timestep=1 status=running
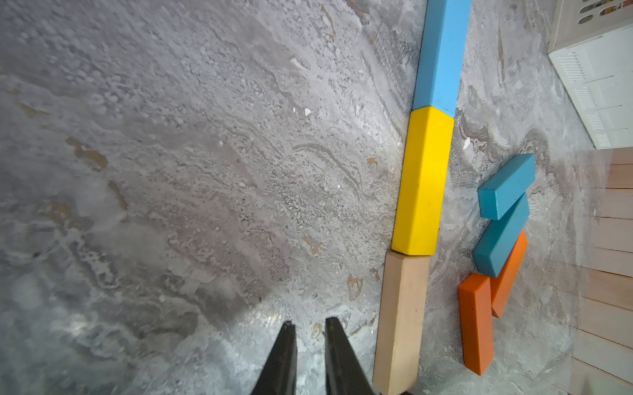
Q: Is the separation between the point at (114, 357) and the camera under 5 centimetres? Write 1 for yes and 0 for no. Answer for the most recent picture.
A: 0
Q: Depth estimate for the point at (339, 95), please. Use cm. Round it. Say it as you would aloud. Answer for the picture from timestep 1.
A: Twelve centimetres
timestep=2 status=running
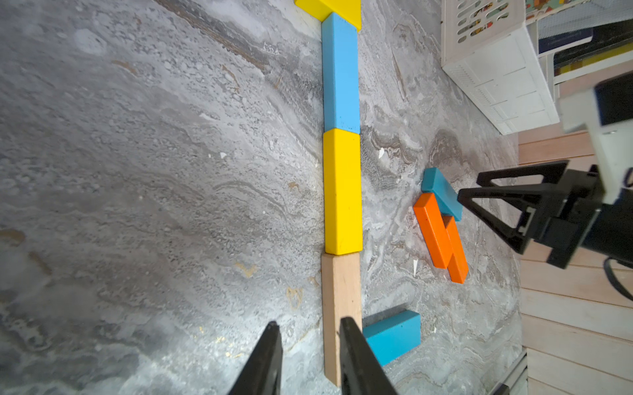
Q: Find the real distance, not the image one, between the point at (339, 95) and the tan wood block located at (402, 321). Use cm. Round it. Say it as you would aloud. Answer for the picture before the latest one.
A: Fourteen centimetres
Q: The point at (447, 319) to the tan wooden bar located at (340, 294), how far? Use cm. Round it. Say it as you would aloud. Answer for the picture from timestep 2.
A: Twenty-three centimetres
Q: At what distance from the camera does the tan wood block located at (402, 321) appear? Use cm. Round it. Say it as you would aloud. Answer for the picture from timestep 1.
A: Fourteen centimetres
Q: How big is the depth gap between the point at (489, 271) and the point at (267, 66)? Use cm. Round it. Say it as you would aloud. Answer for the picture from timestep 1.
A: Eleven centimetres
